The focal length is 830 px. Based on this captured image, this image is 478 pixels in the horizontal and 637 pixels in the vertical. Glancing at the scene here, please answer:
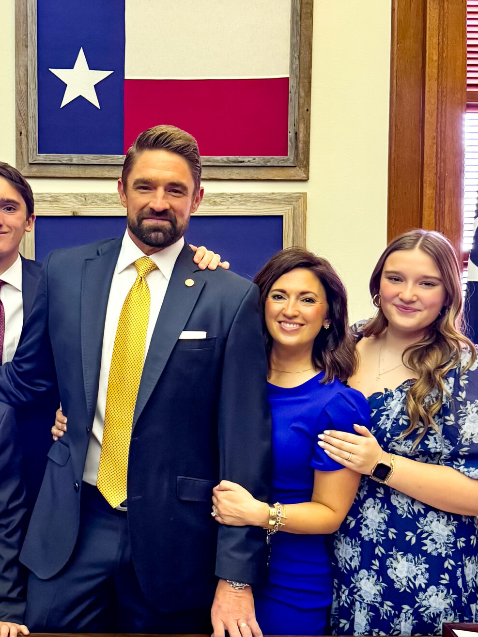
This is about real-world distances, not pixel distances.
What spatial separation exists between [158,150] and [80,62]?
1.38 meters

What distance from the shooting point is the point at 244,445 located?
6.39 feet

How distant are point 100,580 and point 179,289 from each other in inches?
28.9

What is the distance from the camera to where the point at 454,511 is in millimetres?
2154

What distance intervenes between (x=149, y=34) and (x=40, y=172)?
701 mm

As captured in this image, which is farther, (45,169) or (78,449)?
(45,169)

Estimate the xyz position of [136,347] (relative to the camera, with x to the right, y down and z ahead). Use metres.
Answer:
(-0.26, 0.07, 2.05)

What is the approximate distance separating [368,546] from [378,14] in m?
2.15

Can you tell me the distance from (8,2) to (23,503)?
2.06 m

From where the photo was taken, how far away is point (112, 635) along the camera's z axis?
5.97 ft

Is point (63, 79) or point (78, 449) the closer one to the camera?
point (78, 449)

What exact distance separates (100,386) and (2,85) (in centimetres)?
167

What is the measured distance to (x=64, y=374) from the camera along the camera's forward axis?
205 centimetres

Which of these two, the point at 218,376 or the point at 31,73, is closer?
the point at 218,376

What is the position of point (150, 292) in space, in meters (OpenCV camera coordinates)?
(-0.23, -0.07, 2.09)

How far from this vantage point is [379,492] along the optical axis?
215cm

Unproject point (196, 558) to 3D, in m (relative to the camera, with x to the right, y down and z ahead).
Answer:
(-0.11, 0.58, 2.01)

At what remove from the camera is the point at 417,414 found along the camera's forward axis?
2.14 metres

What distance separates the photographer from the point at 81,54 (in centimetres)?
320

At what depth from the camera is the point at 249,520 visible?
1898mm

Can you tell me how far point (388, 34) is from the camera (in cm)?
333
